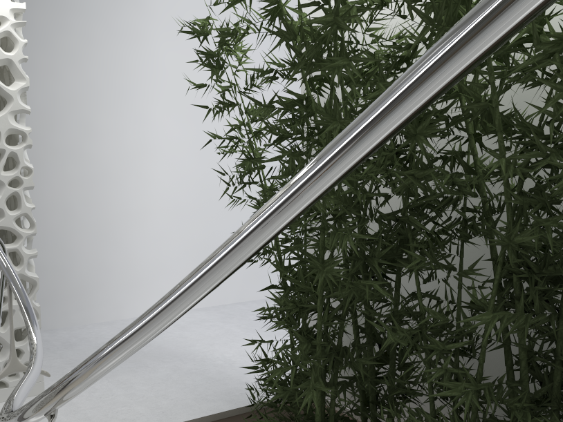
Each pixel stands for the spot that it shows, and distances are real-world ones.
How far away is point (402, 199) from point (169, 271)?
5.40 metres

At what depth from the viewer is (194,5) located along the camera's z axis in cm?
785

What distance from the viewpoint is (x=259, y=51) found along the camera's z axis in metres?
8.41

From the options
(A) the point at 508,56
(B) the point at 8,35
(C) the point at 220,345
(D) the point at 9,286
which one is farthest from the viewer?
(C) the point at 220,345

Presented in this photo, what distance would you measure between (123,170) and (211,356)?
110 inches

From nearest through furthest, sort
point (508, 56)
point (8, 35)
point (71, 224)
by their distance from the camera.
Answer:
1. point (508, 56)
2. point (8, 35)
3. point (71, 224)

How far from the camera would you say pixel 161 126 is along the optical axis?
7.63m

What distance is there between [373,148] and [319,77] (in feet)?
8.13

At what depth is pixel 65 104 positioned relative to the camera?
6964 millimetres

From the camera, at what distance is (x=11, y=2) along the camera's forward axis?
4556mm

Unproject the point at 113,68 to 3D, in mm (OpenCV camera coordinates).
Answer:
(-1989, -1696, 7275)

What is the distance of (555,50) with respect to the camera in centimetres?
187

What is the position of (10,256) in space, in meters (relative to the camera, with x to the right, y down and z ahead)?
(-2.22, 0.37, 4.98)

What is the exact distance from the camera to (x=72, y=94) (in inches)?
276

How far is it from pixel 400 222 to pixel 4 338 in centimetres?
330

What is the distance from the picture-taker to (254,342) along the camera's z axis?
3.82 meters

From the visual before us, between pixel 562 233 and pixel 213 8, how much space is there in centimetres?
663

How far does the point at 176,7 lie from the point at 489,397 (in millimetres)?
6660

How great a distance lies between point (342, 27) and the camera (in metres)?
2.23

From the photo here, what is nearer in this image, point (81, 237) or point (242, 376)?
point (242, 376)

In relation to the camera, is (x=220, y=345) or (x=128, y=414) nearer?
(x=128, y=414)

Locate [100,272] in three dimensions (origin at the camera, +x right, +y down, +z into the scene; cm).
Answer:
(-214, 73, 722)

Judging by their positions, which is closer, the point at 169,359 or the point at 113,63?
the point at 169,359
